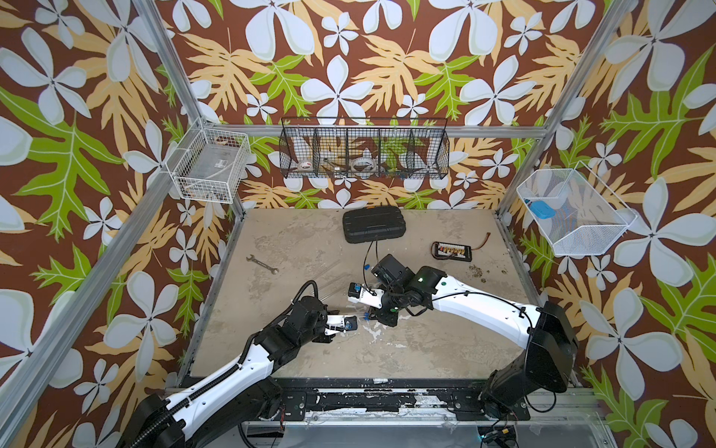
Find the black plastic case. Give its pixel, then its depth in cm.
(369, 223), 110.2 cm
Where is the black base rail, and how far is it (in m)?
(371, 400), 0.770 m
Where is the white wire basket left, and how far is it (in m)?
(209, 163), 0.870 m
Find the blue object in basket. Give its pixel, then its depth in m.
(542, 210), 0.872 m
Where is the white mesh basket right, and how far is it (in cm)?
(579, 217), 82.6 cm
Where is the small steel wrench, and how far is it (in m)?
(252, 258), 1.074 m
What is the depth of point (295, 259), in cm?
107.0
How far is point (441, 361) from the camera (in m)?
0.838
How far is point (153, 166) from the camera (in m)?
0.737
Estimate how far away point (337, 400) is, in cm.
76.7
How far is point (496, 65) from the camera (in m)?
0.810
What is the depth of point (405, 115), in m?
0.927
